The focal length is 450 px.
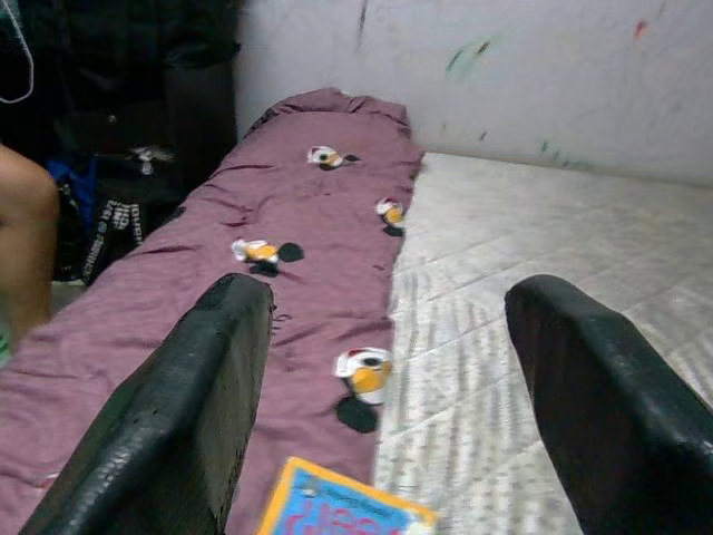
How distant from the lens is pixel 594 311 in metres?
0.078

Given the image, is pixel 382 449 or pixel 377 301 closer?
pixel 382 449

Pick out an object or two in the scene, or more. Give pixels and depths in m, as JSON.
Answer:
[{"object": "book", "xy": [334, 512], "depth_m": 0.415}]

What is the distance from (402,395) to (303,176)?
62.5 cm

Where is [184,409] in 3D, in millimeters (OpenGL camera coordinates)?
(-22, -18, -58)

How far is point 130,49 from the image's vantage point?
0.967m

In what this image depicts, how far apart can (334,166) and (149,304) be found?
1.947 feet

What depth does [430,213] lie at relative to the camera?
100.3 centimetres

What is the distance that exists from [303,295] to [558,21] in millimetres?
996

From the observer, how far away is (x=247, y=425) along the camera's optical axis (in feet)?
0.279

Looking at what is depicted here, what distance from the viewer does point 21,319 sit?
961 mm

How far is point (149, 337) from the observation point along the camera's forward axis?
590 millimetres

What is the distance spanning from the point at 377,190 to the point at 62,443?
73.1 cm

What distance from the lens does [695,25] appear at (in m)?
1.104

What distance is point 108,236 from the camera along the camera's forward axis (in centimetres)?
114.9

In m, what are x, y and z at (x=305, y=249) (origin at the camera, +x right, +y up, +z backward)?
(-0.091, 0.026, -0.808)

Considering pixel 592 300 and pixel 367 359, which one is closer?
pixel 592 300

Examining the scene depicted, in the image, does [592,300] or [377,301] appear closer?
[592,300]
